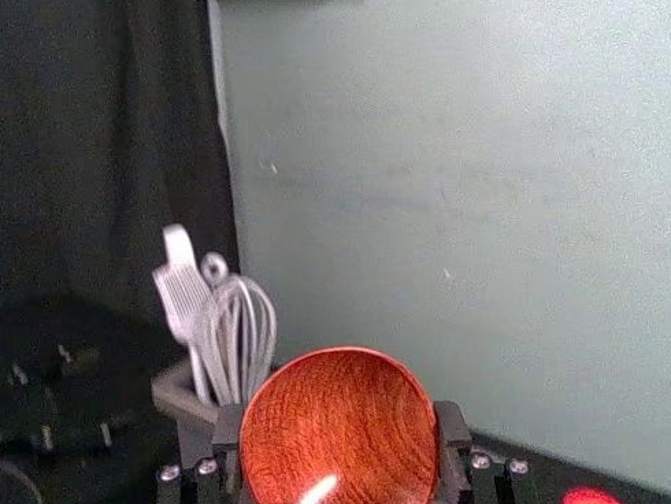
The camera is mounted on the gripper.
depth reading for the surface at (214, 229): 98.1 centimeters.
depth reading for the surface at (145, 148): 89.5 centimeters.
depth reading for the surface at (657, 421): 78.6 centimeters.
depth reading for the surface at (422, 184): 82.9 centimeters.
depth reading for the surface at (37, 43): 73.5 centimeters.
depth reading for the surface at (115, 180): 87.8 centimeters.
